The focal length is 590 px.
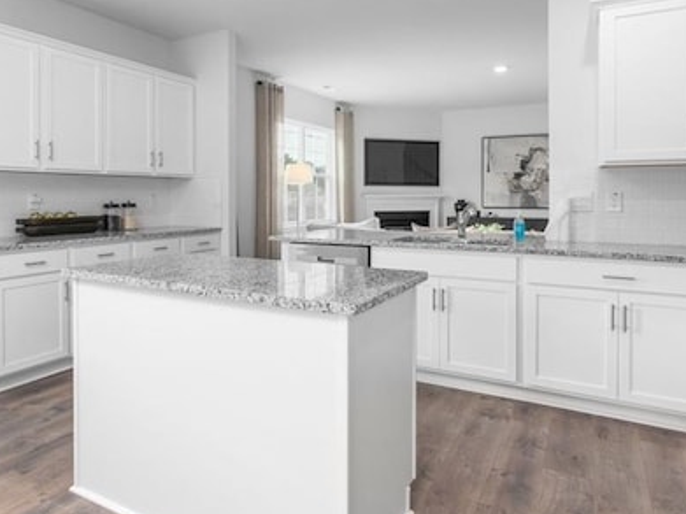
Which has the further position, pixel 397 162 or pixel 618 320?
pixel 397 162

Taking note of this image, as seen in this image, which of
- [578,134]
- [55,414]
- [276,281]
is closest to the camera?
[276,281]

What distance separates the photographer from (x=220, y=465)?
1.81m

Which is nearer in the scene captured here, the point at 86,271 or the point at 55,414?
the point at 86,271

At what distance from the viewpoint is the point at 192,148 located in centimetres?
509

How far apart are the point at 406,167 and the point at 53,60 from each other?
646cm

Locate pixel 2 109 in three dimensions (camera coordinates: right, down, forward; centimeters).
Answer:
(-208, -90, 343)

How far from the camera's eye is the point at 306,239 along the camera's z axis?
385cm

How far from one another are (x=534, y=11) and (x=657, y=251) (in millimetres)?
2549

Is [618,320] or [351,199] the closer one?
[618,320]

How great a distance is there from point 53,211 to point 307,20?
252 cm

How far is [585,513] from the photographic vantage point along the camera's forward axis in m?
2.18

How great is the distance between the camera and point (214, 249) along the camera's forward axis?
5044mm

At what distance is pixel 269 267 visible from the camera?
2157 mm

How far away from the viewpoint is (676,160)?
3096mm

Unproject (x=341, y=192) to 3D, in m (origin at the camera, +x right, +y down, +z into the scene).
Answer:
(-0.04, -0.92, 8.42)

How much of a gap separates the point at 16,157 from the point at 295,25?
2.53 m

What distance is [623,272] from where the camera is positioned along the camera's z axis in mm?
3031

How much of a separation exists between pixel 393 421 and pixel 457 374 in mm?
1652

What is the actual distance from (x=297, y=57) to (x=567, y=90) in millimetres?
3103

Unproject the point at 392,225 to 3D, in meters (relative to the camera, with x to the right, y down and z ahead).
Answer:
(0.75, -0.49, 9.39)

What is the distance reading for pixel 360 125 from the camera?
9.19 meters

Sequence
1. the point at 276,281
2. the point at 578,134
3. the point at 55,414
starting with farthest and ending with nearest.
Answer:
the point at 578,134, the point at 55,414, the point at 276,281
